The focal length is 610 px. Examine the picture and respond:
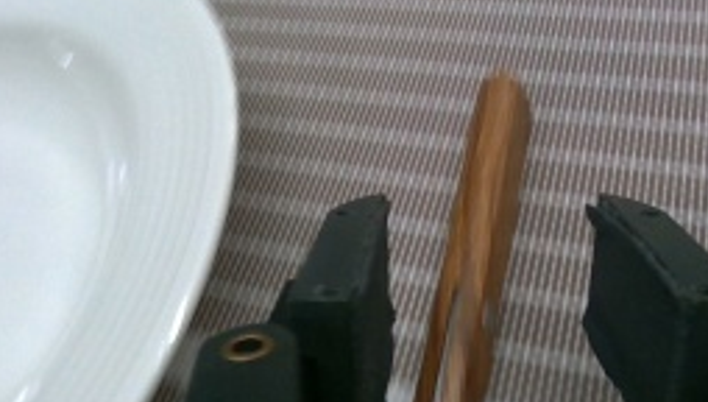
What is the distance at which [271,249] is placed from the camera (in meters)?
0.157

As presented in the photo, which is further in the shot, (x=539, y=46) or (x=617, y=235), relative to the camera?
(x=539, y=46)

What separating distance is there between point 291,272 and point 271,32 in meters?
0.088

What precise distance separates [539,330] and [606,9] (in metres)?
0.097

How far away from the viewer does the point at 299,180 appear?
166 mm

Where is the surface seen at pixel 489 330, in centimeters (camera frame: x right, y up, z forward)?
(2.8, -2.7, 12.4)

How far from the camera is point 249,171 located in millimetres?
173

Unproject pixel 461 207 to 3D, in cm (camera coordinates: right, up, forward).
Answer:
(2.4, -0.2, 13.5)

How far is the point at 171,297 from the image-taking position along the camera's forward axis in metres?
0.116

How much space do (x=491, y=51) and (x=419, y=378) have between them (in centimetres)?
9.5

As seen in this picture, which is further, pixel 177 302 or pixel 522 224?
pixel 522 224

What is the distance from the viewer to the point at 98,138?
17.8 cm

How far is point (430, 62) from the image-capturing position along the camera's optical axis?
0.571ft

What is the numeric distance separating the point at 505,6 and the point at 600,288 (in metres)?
0.113

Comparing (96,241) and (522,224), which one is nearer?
(522,224)

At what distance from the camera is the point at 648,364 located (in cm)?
7.5

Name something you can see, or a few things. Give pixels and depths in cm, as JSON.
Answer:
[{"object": "mat", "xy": [687, 57], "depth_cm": 14.9}, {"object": "plate", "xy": [18, 157], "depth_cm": 19.3}, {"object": "wooden-handled utensil", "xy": [478, 283], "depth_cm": 12.5}]

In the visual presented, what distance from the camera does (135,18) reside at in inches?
6.76
